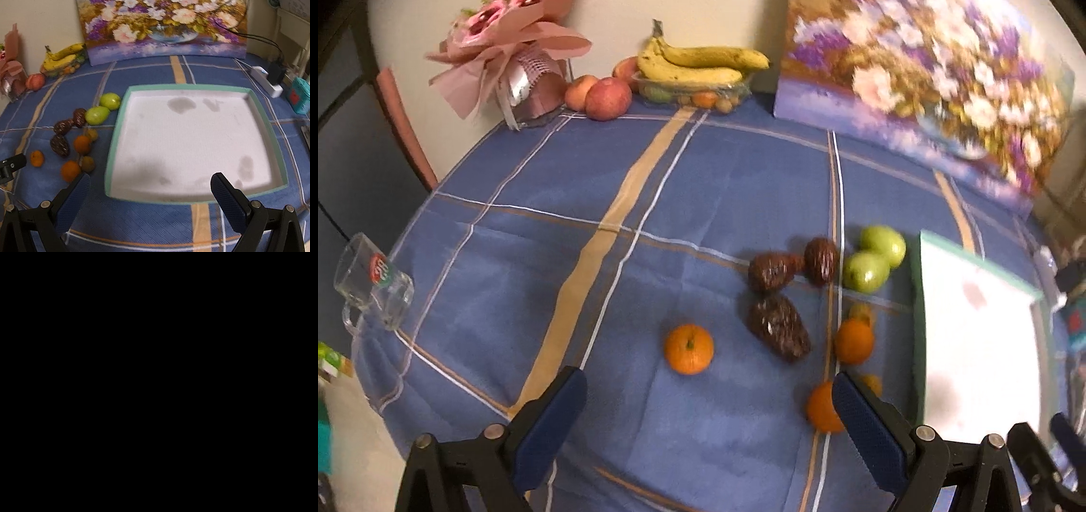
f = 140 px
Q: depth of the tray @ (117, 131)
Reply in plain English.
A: About 23.9 centimetres.
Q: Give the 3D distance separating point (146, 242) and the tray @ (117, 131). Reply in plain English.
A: It's about 18.1 centimetres.
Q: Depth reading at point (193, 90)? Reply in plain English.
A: 30.0 centimetres or so.
